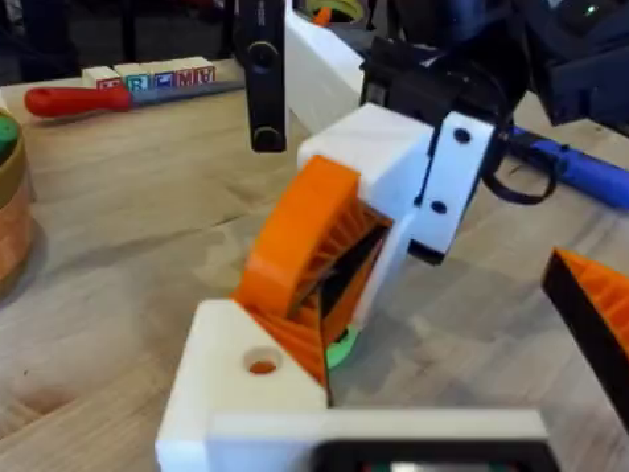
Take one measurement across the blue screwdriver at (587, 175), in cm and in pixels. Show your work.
Physical span ≈ 4.4 cm
Opposite edges: (581, 191), (595, 158)
Span in the image = √((595 - 581)² + (191 - 158)²) = 36 px
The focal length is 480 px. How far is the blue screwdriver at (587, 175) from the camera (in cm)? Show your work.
Distance = focal length · physical span / span in the image = 480 · 4.4 / 36 = 58.7 cm
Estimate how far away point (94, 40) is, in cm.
276.7
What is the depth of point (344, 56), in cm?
25.9
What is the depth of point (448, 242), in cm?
23.6
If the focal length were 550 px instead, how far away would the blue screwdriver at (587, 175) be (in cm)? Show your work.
Distance = focal length · physical span / span in the image = 550 · 4.4 / 36 = 67.2 cm
